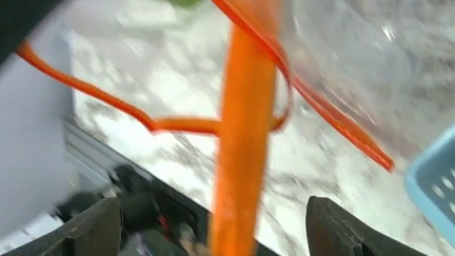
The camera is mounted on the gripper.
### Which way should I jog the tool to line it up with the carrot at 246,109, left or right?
Right.

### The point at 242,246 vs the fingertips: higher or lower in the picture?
Lower.

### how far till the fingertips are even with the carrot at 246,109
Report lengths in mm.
71mm.

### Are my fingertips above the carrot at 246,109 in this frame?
No.

